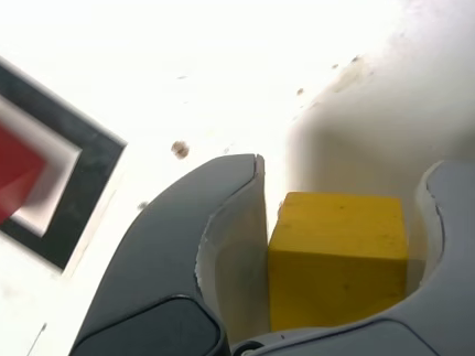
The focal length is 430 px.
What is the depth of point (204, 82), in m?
0.178
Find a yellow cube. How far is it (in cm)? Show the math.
Position in the image: (337, 250)
Opposite edges: (268, 261), (406, 261)
Size in the image = 406 - 268 = 138 px
Actual size ≈ 3.8 cm
Depth = focal length · actual size / size in the image = 430 · 3.8 / 138 = 11.8 cm
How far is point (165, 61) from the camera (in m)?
0.177
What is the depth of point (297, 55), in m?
0.166
